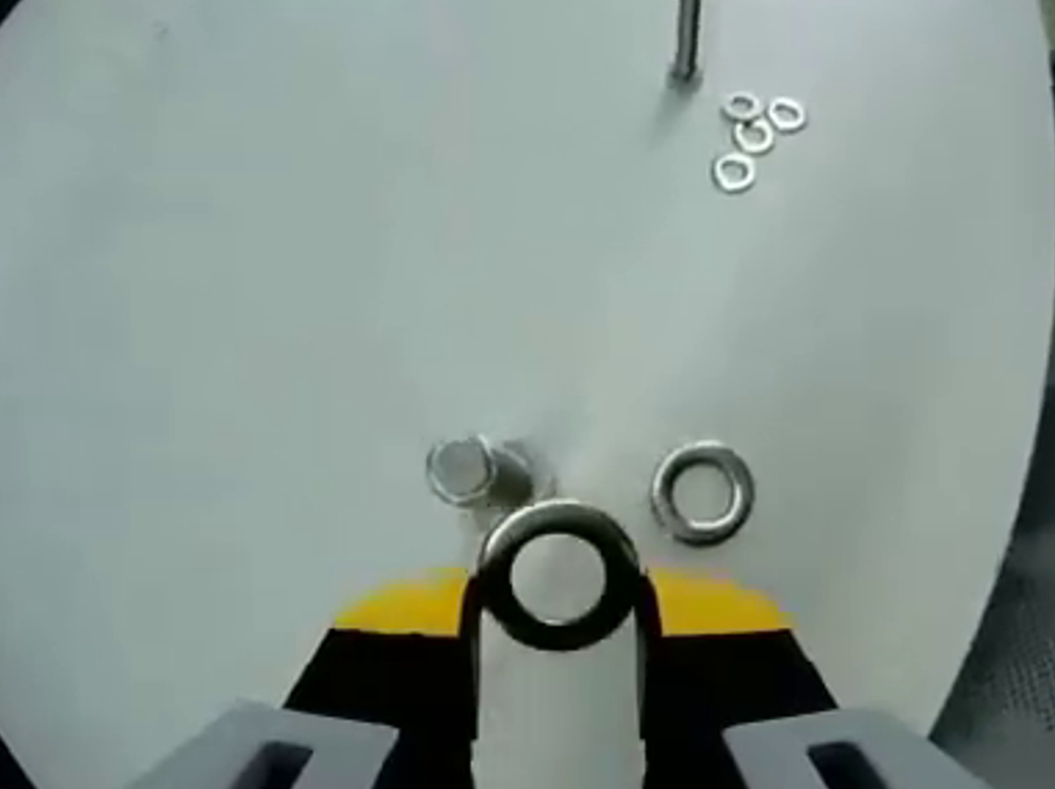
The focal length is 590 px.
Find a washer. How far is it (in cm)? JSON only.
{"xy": [707, 452], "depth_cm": 19.6}
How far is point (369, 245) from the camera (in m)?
0.243
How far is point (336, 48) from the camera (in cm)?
29.6
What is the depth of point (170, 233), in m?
0.266
